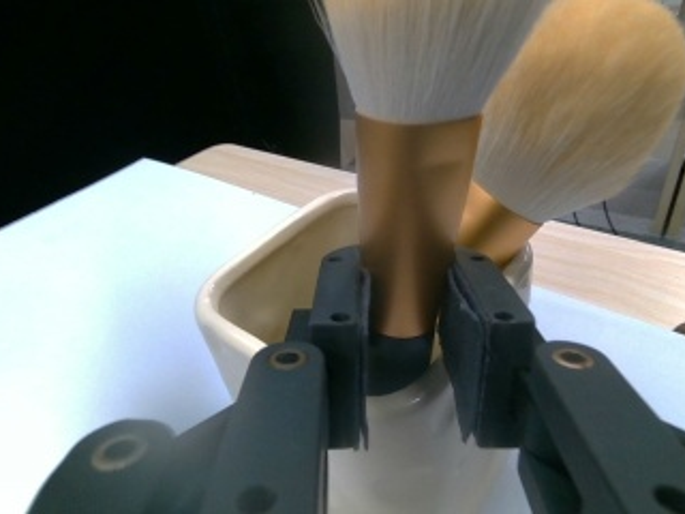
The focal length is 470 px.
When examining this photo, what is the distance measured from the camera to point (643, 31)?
9.2cm

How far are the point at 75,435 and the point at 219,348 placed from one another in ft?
0.53

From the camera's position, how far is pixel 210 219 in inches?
15.66

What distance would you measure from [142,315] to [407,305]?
267 millimetres

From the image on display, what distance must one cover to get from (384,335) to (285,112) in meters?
1.35

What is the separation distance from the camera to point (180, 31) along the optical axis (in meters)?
1.12

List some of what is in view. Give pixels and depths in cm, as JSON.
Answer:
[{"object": "white-bristled makeup brush", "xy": [412, 204], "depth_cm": 7.7}, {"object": "cup", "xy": [251, 311], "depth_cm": 15.7}, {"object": "tan-bristled brush", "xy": [576, 95], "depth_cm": 9.6}]

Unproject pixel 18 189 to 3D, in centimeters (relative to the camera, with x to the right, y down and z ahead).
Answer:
(-67.3, -14.0, 98.8)

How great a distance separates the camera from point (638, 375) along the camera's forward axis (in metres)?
0.21

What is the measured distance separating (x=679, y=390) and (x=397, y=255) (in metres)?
0.20

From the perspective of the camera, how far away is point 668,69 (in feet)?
0.30

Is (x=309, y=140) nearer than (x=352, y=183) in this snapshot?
No

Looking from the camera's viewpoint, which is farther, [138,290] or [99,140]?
[99,140]

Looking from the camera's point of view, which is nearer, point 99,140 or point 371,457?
point 371,457

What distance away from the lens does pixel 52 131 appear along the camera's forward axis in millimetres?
997

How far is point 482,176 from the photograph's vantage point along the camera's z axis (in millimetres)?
118

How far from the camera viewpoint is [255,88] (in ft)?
4.20

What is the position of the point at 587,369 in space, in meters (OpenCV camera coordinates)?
(0.035, 0.016, 0.065)
